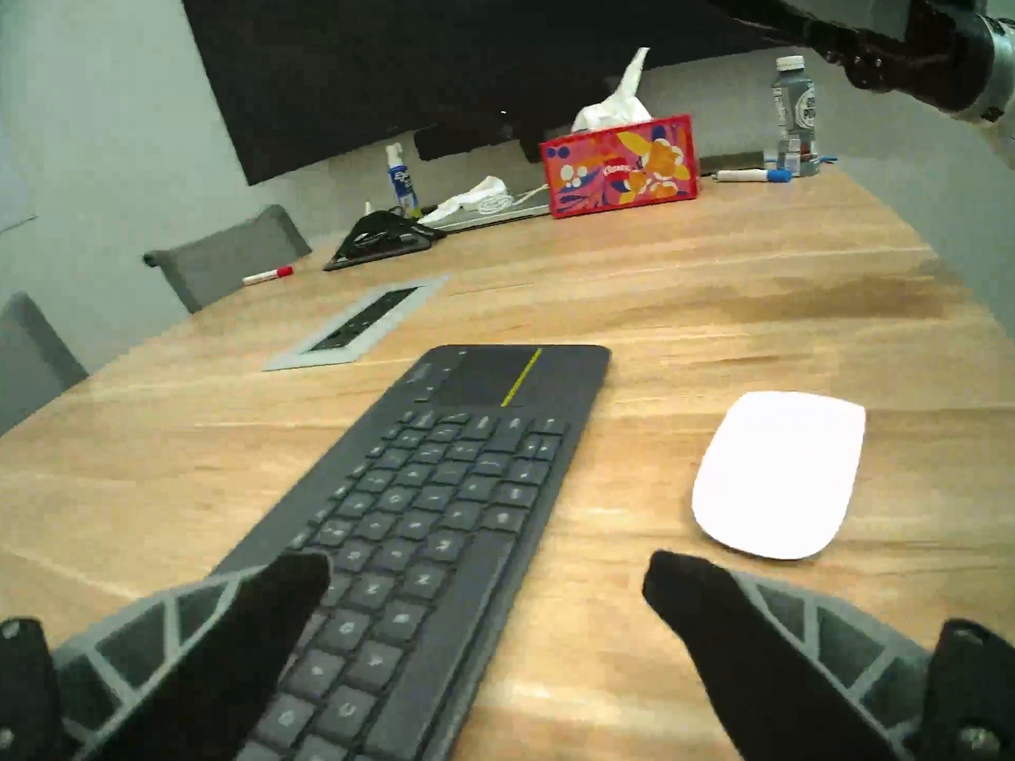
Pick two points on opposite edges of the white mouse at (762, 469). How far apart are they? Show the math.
Actual size ≈ 6.1 cm
Opposite edges: (703, 456), (853, 489)
Size in pixels = √((853 - 703)² + (489 - 456)²) = 154 px
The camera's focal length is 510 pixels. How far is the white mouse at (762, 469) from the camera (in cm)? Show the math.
Distance = focal length × actual size / size in pixels = 510 × 6.1 / 154 = 20.2 cm
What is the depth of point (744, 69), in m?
0.98
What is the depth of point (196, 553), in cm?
26.7
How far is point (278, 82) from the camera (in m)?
1.19
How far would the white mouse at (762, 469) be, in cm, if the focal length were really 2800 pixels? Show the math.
Distance = focal length × actual size / size in pixels = 2800 × 6.1 / 154 = 110.9 cm
